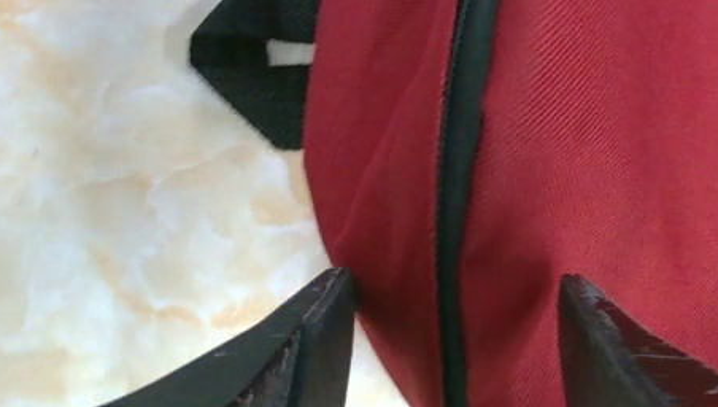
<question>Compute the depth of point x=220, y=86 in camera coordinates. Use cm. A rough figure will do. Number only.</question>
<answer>20</answer>
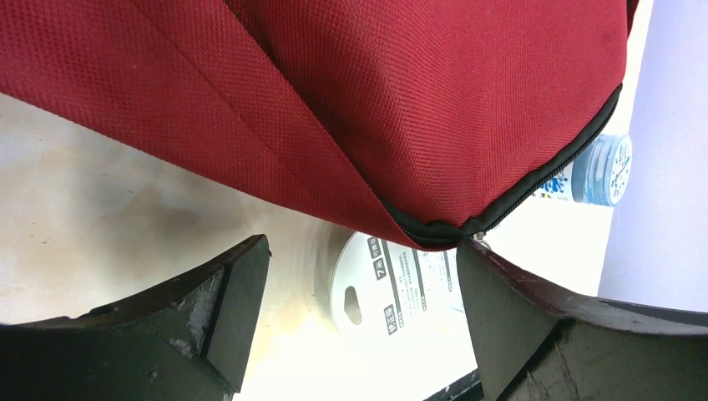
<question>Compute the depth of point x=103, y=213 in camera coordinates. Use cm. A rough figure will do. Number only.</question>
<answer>12</answer>
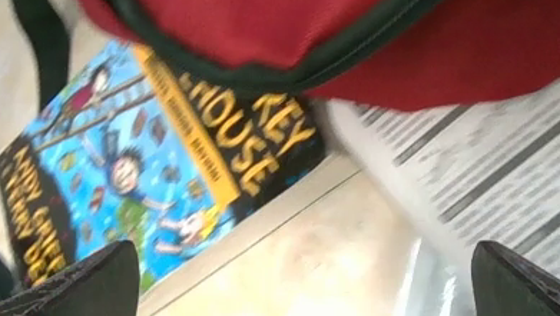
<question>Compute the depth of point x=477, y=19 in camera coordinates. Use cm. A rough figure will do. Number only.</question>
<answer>18</answer>
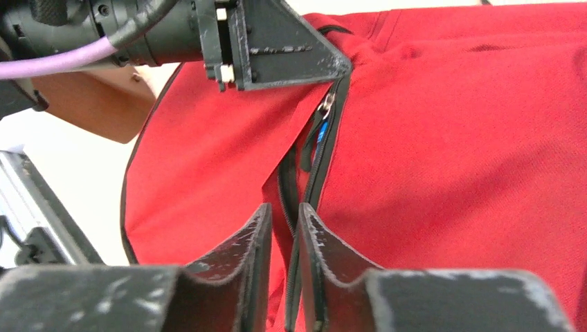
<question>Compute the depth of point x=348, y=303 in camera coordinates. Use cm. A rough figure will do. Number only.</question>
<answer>4</answer>
